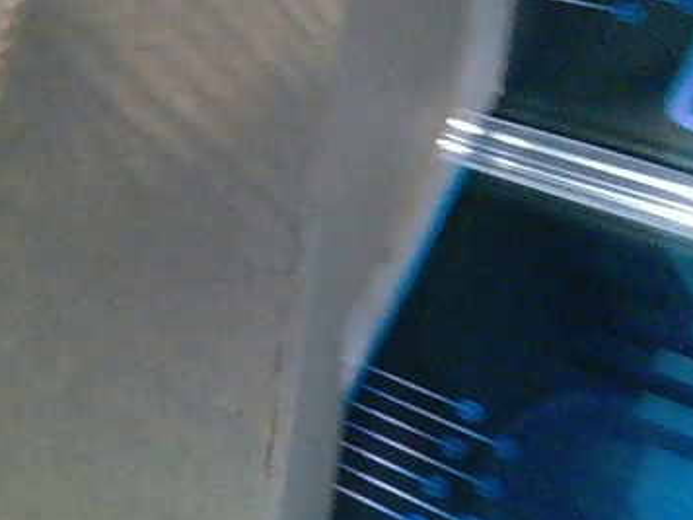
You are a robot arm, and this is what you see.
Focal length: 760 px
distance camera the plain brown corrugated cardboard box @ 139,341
7.8 centimeters
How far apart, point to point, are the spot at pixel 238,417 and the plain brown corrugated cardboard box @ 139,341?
1.5 centimeters
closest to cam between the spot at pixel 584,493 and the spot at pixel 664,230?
the spot at pixel 584,493
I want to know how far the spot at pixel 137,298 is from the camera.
8.0 centimeters
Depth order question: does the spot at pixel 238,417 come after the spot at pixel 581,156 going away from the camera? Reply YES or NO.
NO
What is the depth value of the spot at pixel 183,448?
7.8 centimeters
